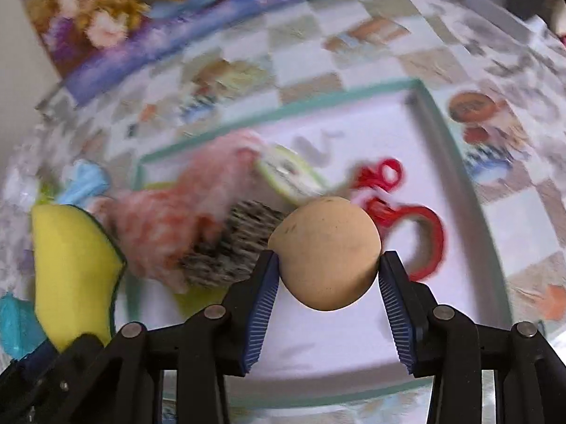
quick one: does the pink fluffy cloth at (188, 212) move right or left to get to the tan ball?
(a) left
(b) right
b
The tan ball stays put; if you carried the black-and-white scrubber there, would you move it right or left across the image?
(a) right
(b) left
a
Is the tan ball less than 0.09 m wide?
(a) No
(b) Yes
b
